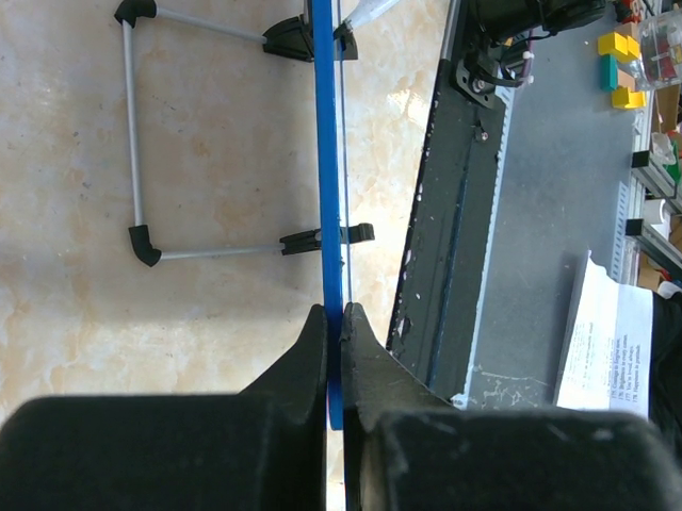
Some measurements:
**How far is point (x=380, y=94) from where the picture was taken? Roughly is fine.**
About 41 cm.

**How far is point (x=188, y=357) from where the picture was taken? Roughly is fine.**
About 29 cm.

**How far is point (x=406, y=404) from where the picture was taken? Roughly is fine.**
About 8 cm.

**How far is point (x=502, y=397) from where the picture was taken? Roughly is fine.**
About 53 cm.

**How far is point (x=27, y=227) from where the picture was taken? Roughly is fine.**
About 24 cm.

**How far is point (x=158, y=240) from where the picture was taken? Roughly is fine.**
About 28 cm.

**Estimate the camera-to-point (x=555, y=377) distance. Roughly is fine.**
About 61 cm.

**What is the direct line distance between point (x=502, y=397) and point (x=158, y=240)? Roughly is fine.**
About 42 cm.

